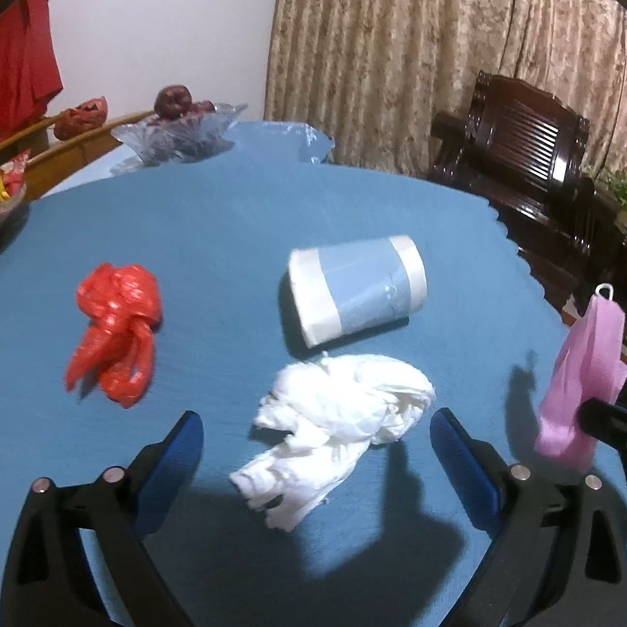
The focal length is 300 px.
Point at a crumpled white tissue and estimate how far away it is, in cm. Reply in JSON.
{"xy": [341, 434], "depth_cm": 11.0}
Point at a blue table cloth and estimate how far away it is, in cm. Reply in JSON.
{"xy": [230, 232], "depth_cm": 25.0}
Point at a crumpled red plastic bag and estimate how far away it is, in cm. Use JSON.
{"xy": [117, 328], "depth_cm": 13.5}
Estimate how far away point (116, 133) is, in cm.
35.8
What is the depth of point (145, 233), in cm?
24.7
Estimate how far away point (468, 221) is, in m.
0.313
